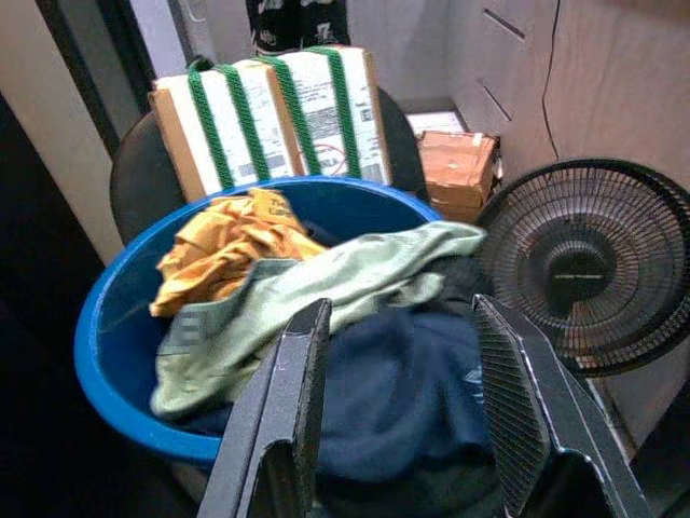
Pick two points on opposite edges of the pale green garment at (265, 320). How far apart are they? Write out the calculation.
Real span ~ 24.9 cm
Endpoints: (157, 377), (456, 222)
Span in pixels = sqrt((456 - 157)**2 + (377 - 222)**2) = 337 px
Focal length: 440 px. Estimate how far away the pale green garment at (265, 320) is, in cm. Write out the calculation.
Depth = focal length * real span / span in pixels = 440 * 24.9 / 337 = 32.5 cm
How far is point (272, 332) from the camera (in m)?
0.305
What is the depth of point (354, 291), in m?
0.320
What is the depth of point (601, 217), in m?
0.617
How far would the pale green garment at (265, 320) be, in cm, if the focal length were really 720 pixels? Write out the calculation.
Depth = focal length * real span / span in pixels = 720 * 24.9 / 337 = 53.2 cm
